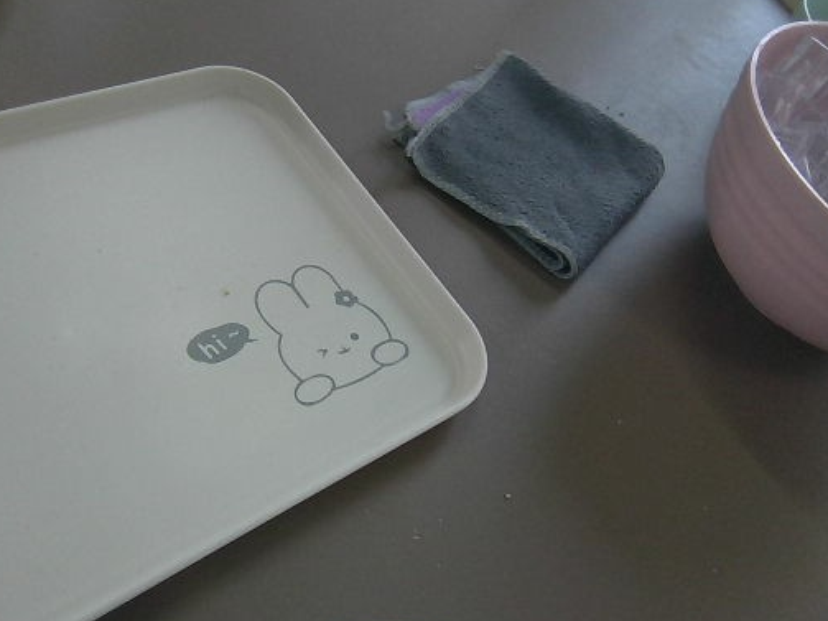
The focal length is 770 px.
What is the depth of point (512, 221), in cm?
39.4
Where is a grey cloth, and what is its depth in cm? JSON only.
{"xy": [542, 163], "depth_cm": 42.6}
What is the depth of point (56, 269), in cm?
32.1
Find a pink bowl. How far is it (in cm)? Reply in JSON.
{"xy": [802, 266], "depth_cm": 34.3}
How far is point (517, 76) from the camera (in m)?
0.458
